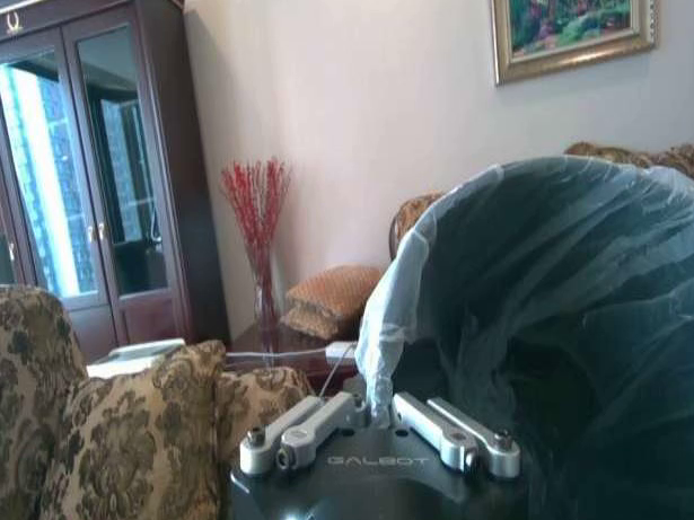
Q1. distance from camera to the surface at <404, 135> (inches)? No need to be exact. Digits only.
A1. 84

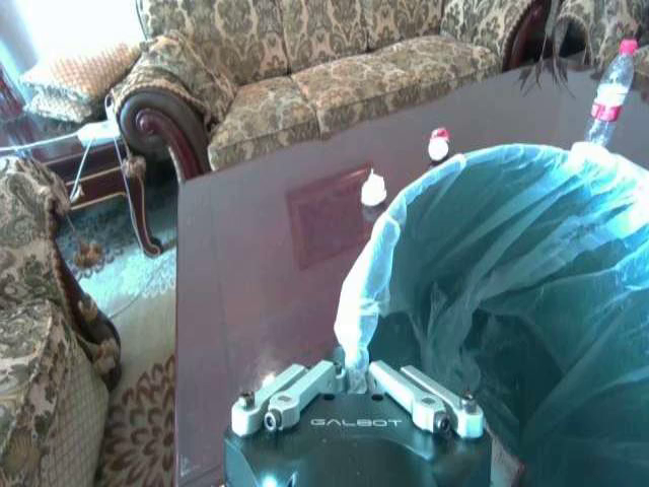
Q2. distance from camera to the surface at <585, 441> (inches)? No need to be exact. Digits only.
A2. 10

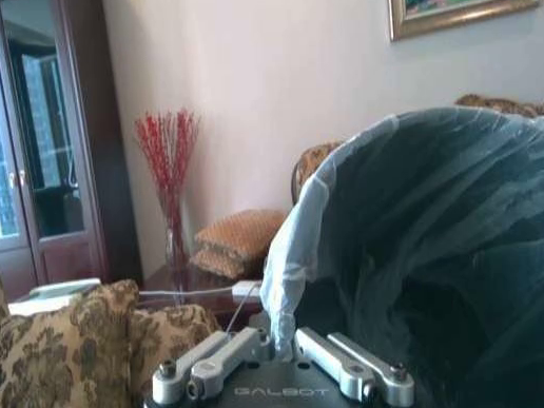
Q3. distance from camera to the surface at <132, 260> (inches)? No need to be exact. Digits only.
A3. 88

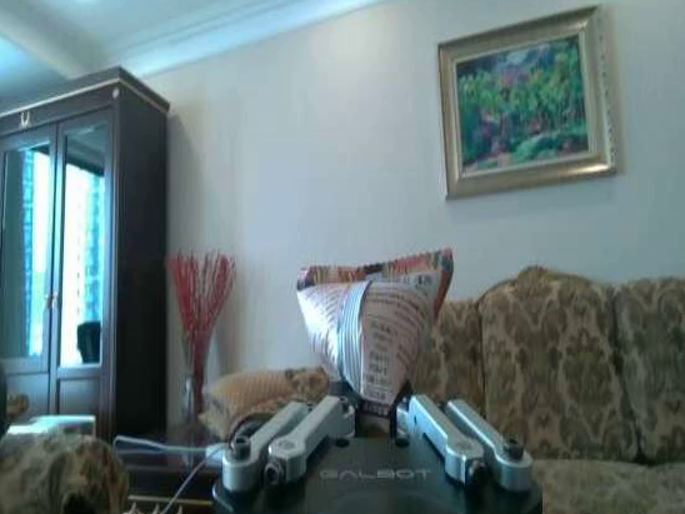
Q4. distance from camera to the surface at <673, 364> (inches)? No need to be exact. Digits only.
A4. 59

